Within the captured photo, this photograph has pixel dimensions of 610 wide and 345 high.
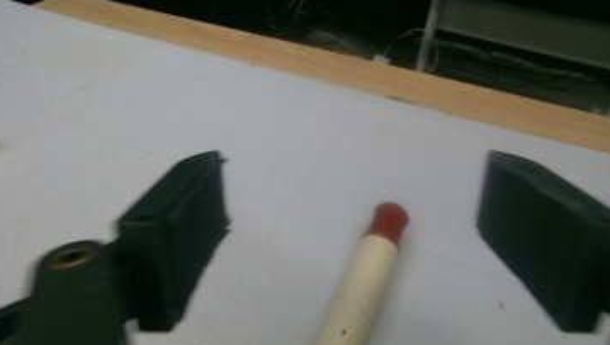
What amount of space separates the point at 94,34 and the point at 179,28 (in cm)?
9.9

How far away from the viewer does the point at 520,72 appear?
1.617m

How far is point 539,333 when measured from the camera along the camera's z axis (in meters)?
0.185

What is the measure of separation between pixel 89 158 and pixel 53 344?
0.267 meters

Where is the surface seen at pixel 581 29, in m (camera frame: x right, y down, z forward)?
(0.973, -0.502, 1.229)

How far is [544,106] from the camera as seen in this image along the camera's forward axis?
0.365 m

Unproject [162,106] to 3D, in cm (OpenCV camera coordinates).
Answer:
(-12.4, -5.8, 32.8)

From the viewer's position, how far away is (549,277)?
7.3 centimetres

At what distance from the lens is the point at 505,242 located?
0.088 metres

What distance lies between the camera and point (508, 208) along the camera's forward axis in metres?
0.086

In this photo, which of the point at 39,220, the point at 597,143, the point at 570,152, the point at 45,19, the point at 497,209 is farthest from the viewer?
the point at 45,19

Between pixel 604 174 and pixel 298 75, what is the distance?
27.0 centimetres

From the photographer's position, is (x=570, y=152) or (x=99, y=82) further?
(x=99, y=82)

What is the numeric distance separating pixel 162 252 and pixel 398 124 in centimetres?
26.9

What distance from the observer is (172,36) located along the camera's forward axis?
46.2 centimetres

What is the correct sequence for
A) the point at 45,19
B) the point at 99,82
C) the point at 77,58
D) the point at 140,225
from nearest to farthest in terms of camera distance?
the point at 140,225 → the point at 99,82 → the point at 77,58 → the point at 45,19

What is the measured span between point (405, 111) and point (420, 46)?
52.61 inches

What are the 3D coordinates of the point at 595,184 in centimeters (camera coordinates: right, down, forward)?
(21.2, 0.9, 25.8)

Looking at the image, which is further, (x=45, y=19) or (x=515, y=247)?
(x=45, y=19)

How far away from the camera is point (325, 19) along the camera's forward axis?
6.239 feet

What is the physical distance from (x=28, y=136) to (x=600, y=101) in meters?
1.854

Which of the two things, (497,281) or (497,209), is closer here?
(497,209)

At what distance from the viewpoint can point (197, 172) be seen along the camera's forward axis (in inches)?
3.40
